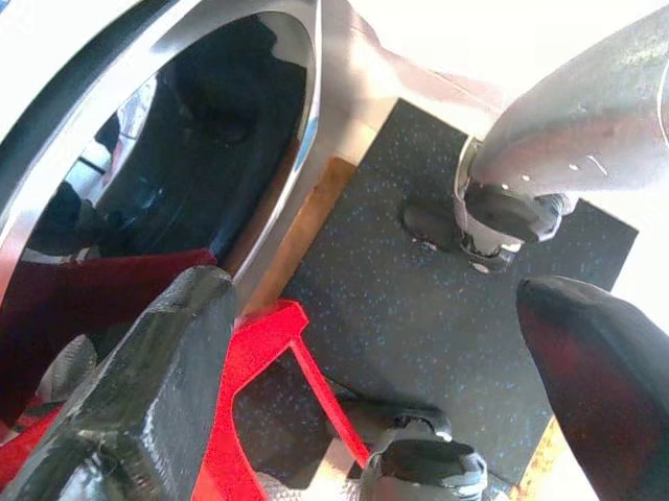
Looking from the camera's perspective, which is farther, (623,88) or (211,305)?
(623,88)

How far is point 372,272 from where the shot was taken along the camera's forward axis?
2.292ft

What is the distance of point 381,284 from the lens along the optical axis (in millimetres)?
695

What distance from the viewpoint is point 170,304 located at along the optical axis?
0.076 meters

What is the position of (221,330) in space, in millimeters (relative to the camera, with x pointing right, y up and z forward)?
(-23, -17, 87)

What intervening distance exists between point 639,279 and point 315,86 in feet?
2.068

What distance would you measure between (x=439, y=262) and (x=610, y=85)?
508 millimetres

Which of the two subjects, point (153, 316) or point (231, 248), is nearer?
point (153, 316)

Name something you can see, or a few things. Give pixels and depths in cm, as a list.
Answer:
- speckled dark mat [419, 313]: 68.7 cm

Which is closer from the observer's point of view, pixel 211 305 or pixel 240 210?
pixel 211 305

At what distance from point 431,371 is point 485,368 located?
87 millimetres

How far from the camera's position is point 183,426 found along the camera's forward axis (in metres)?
0.066

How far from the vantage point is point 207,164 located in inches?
23.64

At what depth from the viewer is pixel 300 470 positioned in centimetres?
66.0

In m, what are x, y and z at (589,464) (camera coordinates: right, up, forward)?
(0.045, -0.039, 0.075)

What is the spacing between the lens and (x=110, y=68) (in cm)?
21.0

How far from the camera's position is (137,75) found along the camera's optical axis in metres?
0.224

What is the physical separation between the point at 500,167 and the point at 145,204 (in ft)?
1.446
